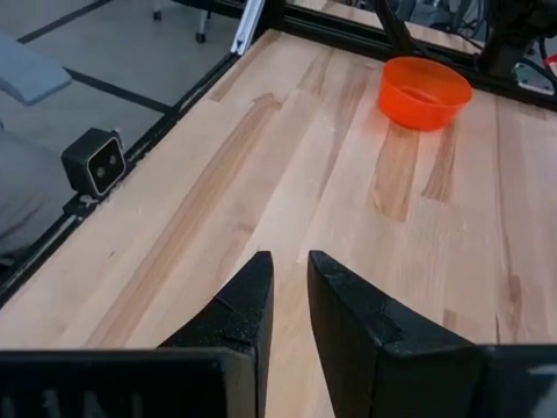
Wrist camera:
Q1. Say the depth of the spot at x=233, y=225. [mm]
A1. Approximately 346 mm

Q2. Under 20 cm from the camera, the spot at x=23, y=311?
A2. No

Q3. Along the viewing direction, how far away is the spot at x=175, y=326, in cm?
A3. Approximately 27.7 cm

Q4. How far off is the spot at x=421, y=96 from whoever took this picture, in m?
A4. Approximately 0.539 m

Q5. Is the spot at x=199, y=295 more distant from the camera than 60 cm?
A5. No

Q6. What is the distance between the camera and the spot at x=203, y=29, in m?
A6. Approximately 2.259 m

